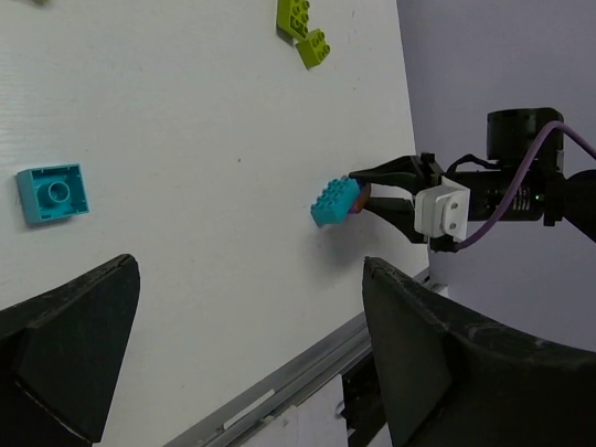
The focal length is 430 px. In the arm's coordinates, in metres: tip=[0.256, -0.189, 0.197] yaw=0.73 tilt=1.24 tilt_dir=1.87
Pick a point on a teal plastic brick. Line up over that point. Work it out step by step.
Teal plastic brick: at (53, 191)
Spot straight below the gripper: (24, 272)
Error right in the picture ≈ 0.008 m
Error up in the picture ≈ 0.051 m
Picture right, in the arm's axes = (cos(yaw), sin(yaw)) = (cos(0.73), sin(0.73)) = (0.745, 0.667)
Picture up, in the arm's axes = (-sin(yaw), cos(yaw)) = (-0.667, 0.745)
Move = error right × picture right + error up × picture up = 0.008 × (0.745, 0.667) + 0.051 × (-0.667, 0.745) = (-0.028, 0.043) m
Goal = tip + move = (0.256, -0.189) + (-0.028, 0.043) = (0.228, -0.146) m
Distance to move = √((-0.028)² + 0.043²) = 0.051 m
Lined up before moving (within 0.02 m)? 0.051 ≥ 0.02, so no
